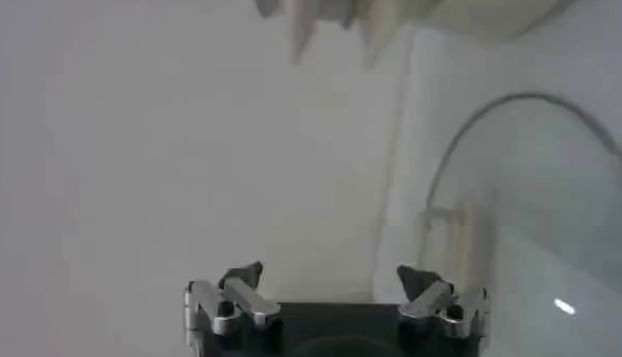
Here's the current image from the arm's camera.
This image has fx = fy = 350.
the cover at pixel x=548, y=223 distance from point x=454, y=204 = 13.9 cm
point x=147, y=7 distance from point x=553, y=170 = 60.5 cm
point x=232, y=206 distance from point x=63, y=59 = 36.7 cm
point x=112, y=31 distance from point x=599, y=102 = 64.4 cm
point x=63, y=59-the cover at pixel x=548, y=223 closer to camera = the cover at pixel x=548, y=223
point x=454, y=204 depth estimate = 38.2 cm
